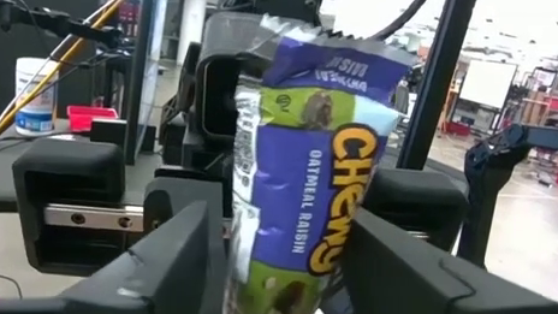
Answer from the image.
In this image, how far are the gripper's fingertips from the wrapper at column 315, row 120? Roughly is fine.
4 cm.
